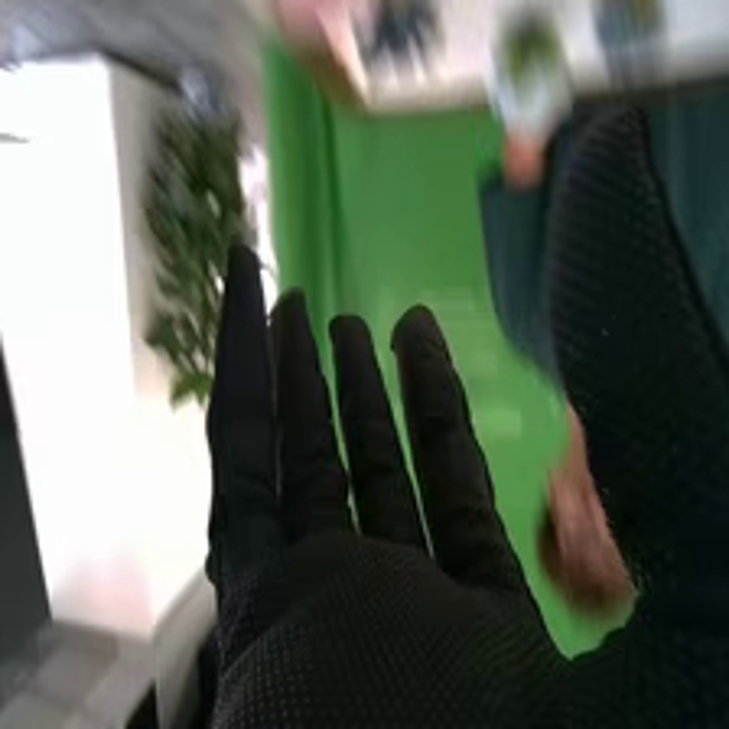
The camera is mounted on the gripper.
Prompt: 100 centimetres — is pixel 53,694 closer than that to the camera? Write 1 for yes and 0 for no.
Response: 0

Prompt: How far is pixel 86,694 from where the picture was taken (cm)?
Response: Depth: 235.0 centimetres.

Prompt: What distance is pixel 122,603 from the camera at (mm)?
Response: 2618 millimetres.

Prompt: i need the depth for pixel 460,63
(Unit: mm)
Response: Roughly 259 millimetres.

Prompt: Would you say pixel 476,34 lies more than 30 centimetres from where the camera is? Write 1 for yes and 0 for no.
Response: 0

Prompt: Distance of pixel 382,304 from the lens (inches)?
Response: Somewhere near 53.3 inches.

